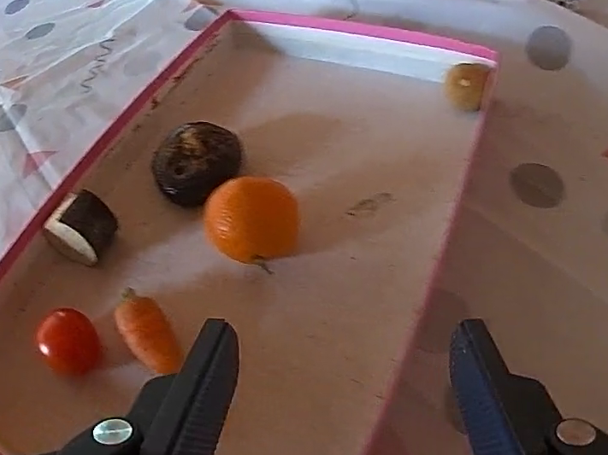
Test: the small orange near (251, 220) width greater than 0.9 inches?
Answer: Yes
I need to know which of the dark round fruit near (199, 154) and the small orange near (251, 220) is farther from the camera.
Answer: The dark round fruit
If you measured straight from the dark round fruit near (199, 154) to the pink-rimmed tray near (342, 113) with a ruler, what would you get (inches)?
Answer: Around 3.5 inches
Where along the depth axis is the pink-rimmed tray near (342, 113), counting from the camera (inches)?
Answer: Around 11.8 inches
